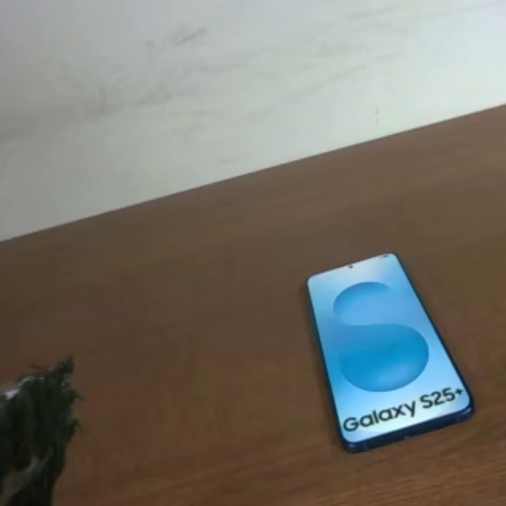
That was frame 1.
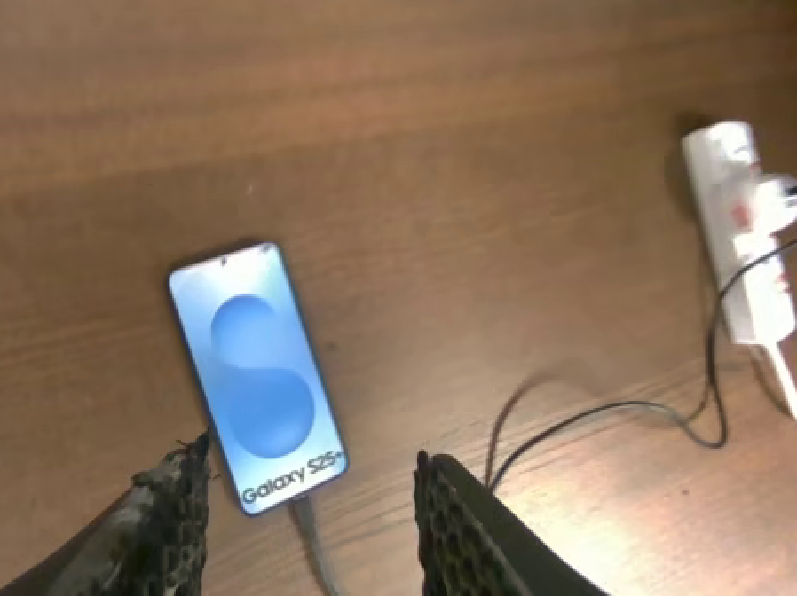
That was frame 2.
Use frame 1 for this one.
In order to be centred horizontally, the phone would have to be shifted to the left.
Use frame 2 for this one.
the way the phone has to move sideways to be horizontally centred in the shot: right.
